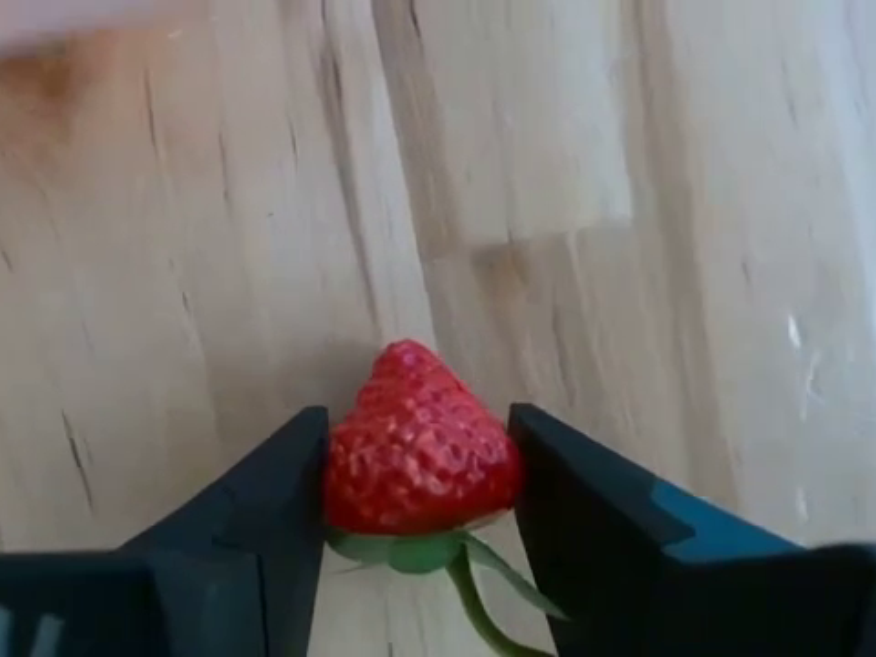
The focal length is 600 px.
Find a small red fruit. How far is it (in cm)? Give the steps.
Location: (424, 455)
Opposite edges: (331, 438), (508, 438)
Span in pixels = 508 - 331 = 177 px
True span: about 2.8 cm
Distance from the camera = focal length * true span / span in pixels = 600 * 2.8 / 177 = 9.5 cm
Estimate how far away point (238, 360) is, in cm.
11.3
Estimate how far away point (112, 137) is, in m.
0.113
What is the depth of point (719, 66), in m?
0.120
